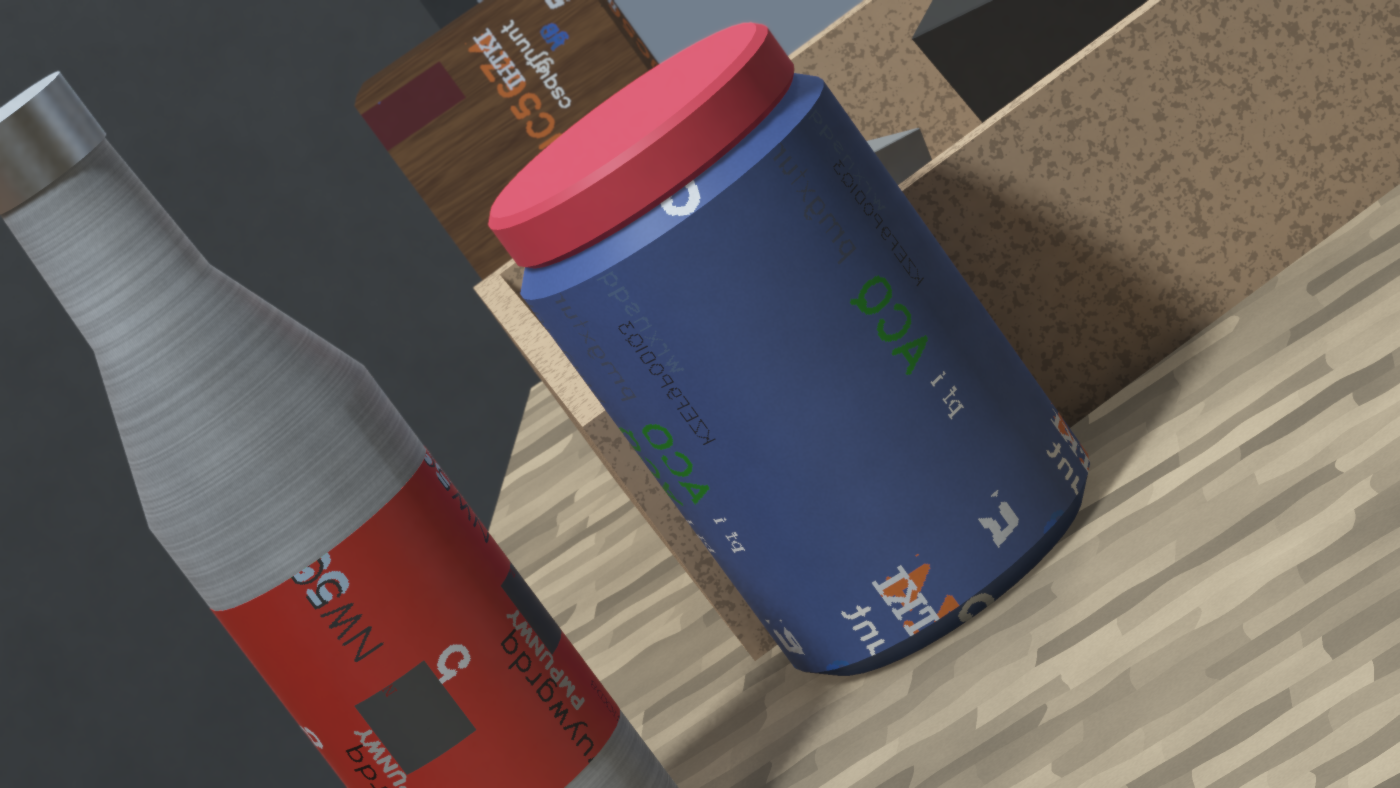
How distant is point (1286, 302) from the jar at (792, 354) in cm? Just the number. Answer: 14.9
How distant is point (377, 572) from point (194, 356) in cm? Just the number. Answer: 6.2
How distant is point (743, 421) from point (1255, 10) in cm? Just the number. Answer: 18.8
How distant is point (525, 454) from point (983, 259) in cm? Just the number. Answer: 39.8
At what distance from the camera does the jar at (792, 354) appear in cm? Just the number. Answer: 108.7
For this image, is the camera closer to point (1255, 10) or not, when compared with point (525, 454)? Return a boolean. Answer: true
